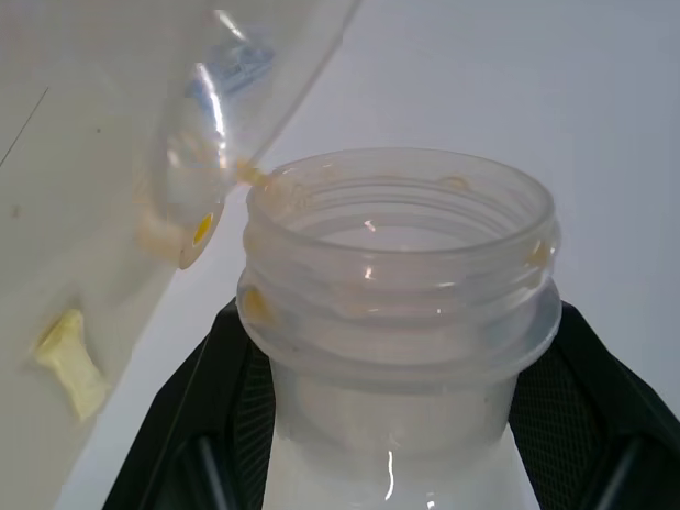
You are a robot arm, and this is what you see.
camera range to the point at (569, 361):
0.068 metres.
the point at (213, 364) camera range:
0.065 metres.
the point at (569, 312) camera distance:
0.074 metres.
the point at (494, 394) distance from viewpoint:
0.074 metres.
